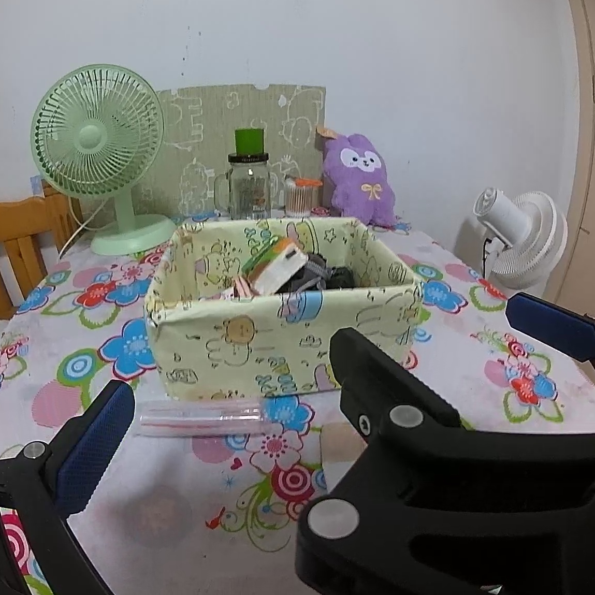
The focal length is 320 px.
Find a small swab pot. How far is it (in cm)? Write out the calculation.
Position in the image: (302, 194)
Opposite edges: (285, 196), (320, 200)
Apparent span = √((320 − 285)² + (200 − 196)²) = 35 px
Actual span ≈ 7.2 cm
Depth = focal length × actual span ÷ apparent span = 320 × 7.2 ÷ 35 = 65.8 cm
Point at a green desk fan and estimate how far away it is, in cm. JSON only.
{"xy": [100, 138], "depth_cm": 37.0}
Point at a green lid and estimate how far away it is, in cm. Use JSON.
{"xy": [249, 142], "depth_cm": 50.5}
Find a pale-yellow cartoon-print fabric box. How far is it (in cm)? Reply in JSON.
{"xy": [287, 345], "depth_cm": 21.6}
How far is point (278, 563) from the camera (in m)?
0.136
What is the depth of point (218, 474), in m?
0.191
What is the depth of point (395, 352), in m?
0.236
